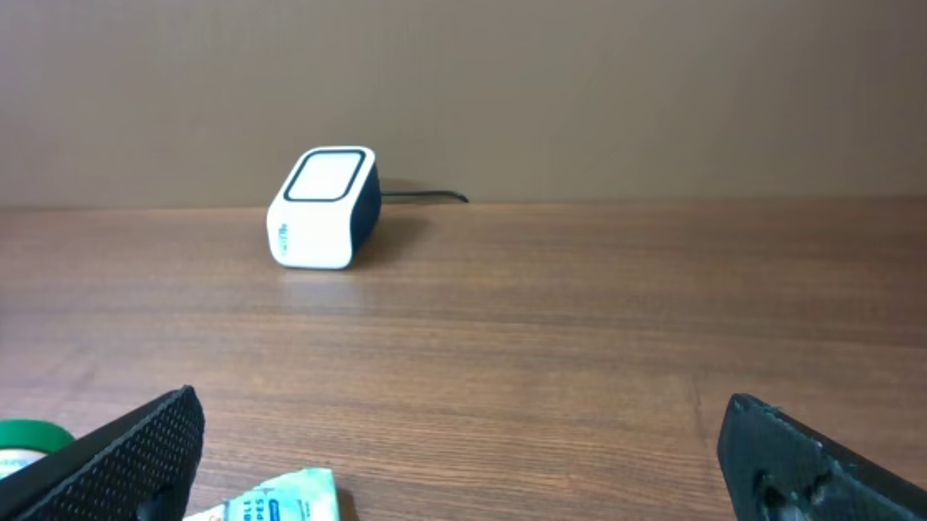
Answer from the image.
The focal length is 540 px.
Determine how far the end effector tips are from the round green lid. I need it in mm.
about 295 mm
